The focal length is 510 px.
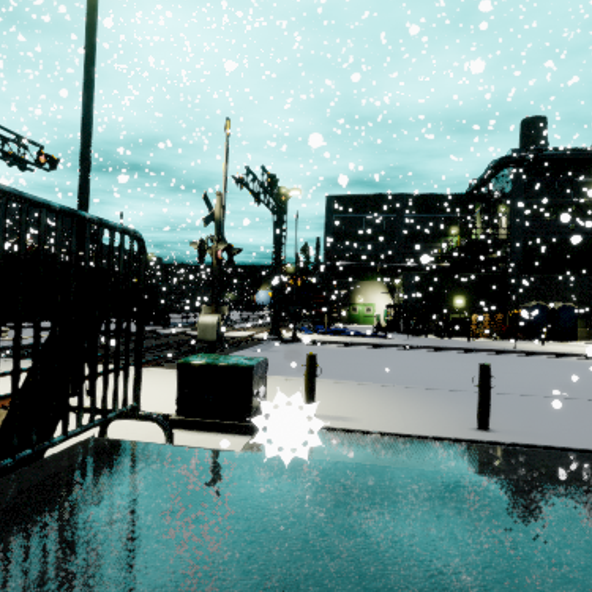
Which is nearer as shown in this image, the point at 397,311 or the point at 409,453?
the point at 409,453

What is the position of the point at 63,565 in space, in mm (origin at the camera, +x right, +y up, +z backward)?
(-582, -672, -1227)

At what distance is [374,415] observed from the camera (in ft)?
32.5

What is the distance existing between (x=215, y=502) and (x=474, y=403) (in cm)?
1111

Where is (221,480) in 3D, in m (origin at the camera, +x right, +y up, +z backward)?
(-0.29, -0.69, -1.88)

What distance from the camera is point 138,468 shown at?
6.45 feet

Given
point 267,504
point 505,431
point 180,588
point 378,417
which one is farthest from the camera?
point 378,417

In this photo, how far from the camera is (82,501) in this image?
1.62 metres

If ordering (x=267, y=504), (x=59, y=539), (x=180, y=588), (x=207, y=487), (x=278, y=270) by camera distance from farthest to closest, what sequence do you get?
1. (x=278, y=270)
2. (x=207, y=487)
3. (x=267, y=504)
4. (x=59, y=539)
5. (x=180, y=588)

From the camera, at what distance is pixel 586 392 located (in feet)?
52.6

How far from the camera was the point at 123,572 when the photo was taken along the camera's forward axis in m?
1.22

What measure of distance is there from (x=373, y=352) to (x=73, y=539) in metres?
25.2

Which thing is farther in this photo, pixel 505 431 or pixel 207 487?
pixel 505 431

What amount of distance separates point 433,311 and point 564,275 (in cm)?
1000

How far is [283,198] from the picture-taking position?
28.2m

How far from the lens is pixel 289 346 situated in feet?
91.0

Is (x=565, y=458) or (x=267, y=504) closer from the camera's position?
(x=267, y=504)

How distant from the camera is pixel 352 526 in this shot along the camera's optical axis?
1.57m

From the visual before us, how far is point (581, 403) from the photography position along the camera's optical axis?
1248 centimetres

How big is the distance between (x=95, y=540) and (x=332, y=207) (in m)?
59.0

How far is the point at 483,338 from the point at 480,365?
111 feet

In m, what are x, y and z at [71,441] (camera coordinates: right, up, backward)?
(-3.51, -2.26, -7.64)

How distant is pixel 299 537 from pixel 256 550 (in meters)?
0.15
